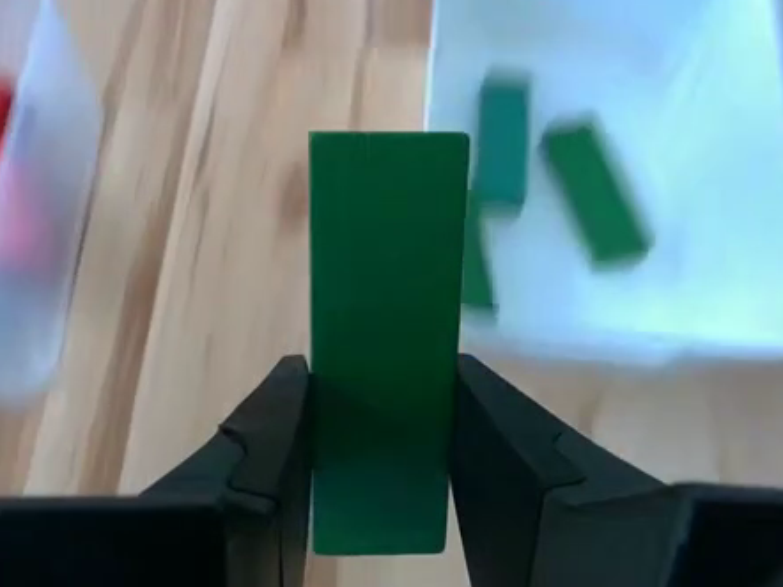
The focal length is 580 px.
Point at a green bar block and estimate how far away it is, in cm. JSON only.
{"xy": [387, 176], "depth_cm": 8.9}
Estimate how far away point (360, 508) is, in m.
0.100
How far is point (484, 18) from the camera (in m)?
0.303
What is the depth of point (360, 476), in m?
0.099
